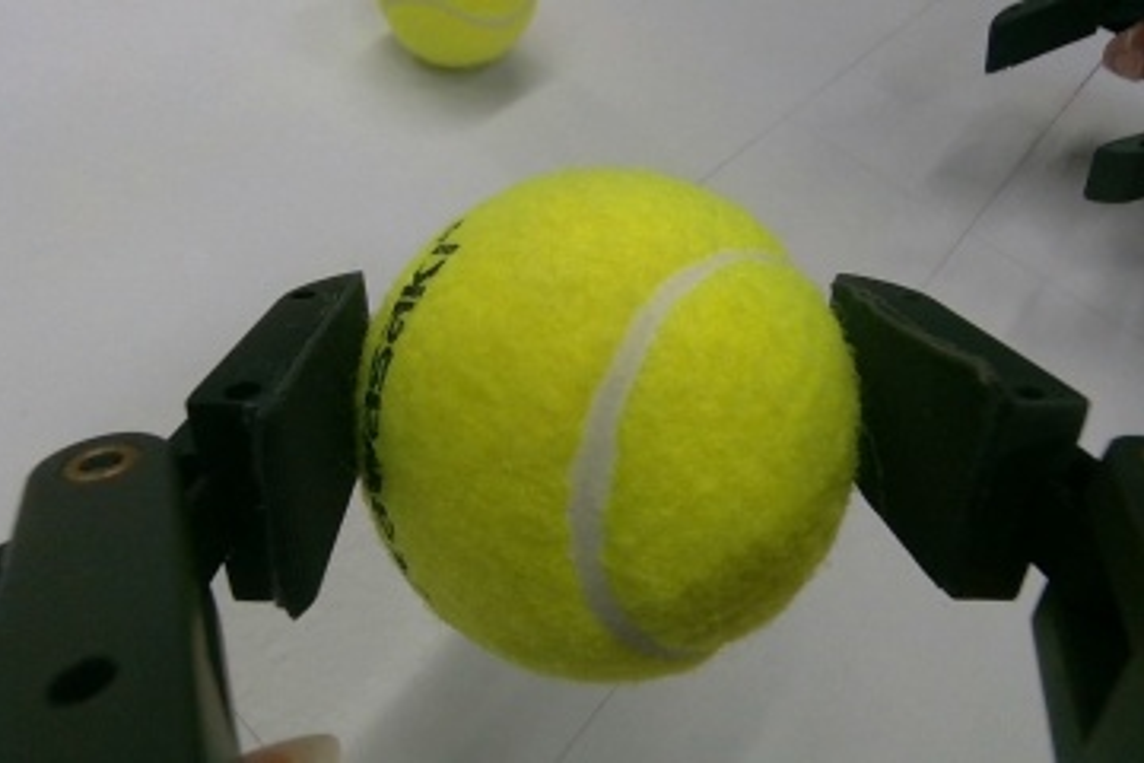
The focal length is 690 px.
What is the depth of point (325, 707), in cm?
15.3
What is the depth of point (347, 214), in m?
0.236
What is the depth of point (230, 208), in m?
0.231
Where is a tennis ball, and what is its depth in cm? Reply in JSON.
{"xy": [605, 389], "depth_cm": 6.0}
